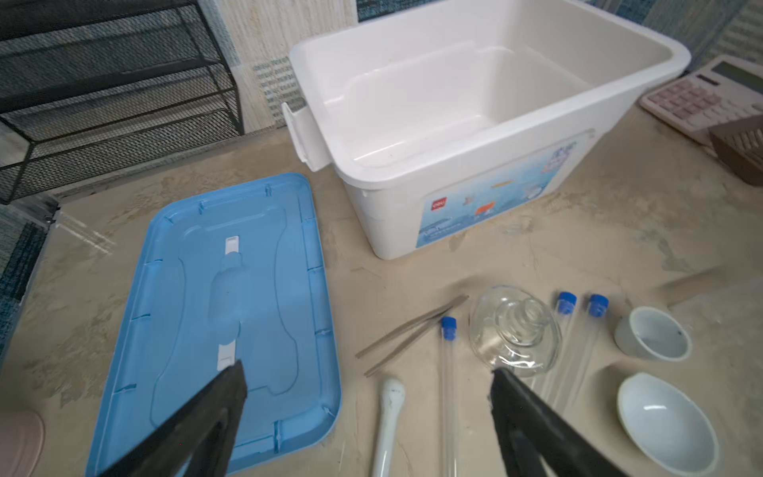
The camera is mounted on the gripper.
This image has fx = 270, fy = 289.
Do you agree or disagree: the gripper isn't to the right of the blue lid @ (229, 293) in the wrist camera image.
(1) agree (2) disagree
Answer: 2
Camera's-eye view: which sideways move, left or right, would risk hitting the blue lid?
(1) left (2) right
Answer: 1
